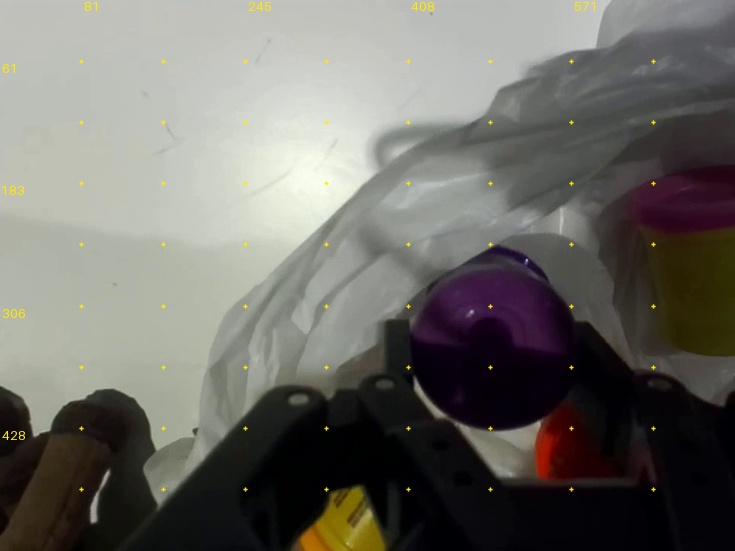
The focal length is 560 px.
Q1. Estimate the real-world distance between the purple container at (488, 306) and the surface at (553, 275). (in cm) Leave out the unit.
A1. 7.7

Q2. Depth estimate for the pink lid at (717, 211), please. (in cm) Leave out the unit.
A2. 16.7

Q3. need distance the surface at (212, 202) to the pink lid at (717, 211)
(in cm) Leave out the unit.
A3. 18.8

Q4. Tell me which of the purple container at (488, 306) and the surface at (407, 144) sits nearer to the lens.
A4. purple container at (488, 306)

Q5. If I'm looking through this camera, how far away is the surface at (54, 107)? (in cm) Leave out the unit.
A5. 24.4

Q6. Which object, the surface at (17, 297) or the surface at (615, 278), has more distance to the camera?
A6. surface at (17, 297)

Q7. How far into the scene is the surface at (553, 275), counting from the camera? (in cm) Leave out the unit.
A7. 21.8

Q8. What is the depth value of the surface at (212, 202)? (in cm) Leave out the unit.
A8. 24.2

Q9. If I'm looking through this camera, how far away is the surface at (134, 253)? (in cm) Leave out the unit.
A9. 25.2

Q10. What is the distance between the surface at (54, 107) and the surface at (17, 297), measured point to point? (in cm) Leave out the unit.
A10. 9.0

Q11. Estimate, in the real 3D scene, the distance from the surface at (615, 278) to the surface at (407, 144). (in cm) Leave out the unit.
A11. 9.7

